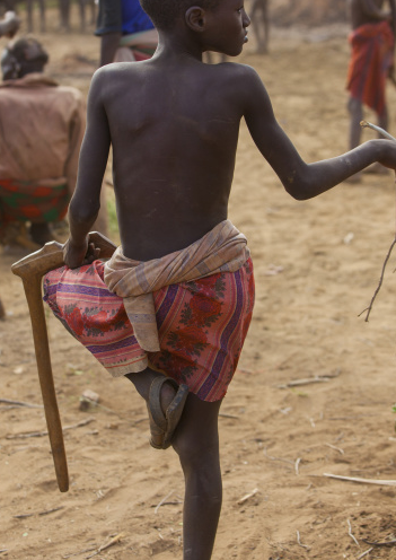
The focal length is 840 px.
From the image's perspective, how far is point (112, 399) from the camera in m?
3.59

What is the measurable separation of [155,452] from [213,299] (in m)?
1.32

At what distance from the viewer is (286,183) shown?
79.4 inches

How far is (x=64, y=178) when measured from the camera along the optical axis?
16.4 feet

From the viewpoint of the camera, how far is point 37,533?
266 centimetres

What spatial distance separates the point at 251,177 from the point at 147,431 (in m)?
3.87

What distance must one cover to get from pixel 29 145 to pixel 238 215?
68.2 inches

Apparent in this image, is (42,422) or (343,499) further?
(42,422)

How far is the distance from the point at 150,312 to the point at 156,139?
0.40 metres

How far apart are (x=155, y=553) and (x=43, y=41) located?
10.4 meters

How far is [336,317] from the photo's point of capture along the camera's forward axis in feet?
14.2

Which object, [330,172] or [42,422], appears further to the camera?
[42,422]

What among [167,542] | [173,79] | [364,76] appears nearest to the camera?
[173,79]

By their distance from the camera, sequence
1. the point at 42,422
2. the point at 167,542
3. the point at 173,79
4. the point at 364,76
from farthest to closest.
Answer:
the point at 364,76, the point at 42,422, the point at 167,542, the point at 173,79

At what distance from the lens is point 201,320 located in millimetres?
2024

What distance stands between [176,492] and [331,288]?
2.12m

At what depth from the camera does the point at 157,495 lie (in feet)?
9.37

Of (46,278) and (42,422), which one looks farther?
(42,422)

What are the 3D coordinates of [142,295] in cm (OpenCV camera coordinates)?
(-13, 4, 200)

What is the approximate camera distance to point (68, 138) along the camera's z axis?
16.2ft

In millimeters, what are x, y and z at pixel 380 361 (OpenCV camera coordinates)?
(825, 369, 3844)

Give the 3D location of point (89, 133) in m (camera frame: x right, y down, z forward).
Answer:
(-0.26, -0.35, 1.99)

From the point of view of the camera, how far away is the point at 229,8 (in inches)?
74.4
